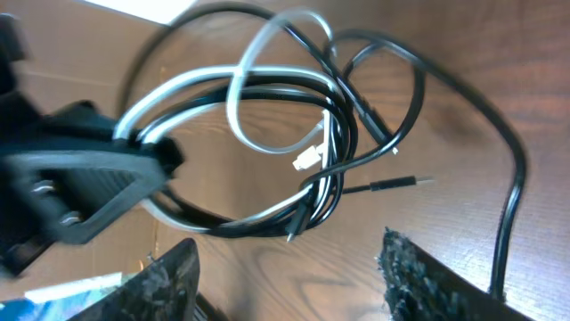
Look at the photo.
Looking through the camera, the surface at [460, 194] is about 9.9 inches away.
From where the picture was taken, the surface at [41, 245] is about 6.2 inches away.
By my estimate, the surface at [378, 230] is 12.4 inches from the camera.
The depth at the surface at [257, 204] is 19.6 inches.
The depth at the surface at [297, 308] is 16.3 inches.
From the lens, the surface at [95, 131] is about 5.9 inches away.
The camera is separated from the surface at [374, 15] by 12.8 inches.
The distance from the surface at [257, 204] to the surface at [297, 308] is 6.8 inches.
